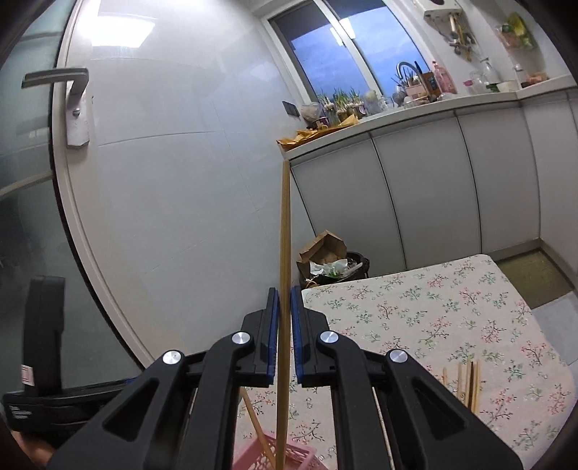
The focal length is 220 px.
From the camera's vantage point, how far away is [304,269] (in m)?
0.871

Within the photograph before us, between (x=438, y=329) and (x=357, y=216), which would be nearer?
(x=438, y=329)

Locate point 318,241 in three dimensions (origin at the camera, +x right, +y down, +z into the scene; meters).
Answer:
(0.136, 0.008, 0.888)

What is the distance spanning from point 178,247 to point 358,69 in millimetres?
1625

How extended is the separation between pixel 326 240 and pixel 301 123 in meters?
0.832

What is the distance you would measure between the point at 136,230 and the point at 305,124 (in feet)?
4.270

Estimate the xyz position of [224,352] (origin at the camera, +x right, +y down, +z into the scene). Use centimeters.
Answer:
(-2.1, 4.0, 7.0)

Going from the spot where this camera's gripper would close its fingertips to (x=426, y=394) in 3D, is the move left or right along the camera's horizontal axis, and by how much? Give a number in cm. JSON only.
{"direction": "right", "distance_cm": 4.4}

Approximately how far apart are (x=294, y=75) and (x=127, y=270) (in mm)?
1754

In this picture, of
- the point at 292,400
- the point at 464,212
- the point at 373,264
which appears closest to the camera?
the point at 292,400

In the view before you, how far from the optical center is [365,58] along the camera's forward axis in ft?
3.714

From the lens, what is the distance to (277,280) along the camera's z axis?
2.525 feet

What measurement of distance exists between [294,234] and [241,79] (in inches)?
30.25

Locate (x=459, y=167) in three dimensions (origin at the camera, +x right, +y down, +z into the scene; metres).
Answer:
(0.714, -0.293, 0.666)

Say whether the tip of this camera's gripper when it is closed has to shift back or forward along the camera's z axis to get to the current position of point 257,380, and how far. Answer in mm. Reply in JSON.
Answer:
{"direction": "back", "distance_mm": 64}

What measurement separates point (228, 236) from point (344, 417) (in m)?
0.607

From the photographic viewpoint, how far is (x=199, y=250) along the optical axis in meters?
0.530

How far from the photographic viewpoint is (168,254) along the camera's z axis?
17.91 inches

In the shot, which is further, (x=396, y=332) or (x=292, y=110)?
(x=292, y=110)

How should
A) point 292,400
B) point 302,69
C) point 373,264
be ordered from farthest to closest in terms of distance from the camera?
point 302,69, point 373,264, point 292,400

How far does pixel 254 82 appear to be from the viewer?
0.909 metres

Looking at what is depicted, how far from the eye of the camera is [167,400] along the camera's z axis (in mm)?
46

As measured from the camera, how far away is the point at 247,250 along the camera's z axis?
677 millimetres

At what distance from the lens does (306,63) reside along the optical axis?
1.346 m

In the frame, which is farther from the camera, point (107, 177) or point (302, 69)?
point (302, 69)

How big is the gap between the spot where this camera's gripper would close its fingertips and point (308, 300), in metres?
0.511

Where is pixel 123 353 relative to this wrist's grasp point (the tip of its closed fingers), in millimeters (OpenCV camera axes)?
(-233, 126, 97)
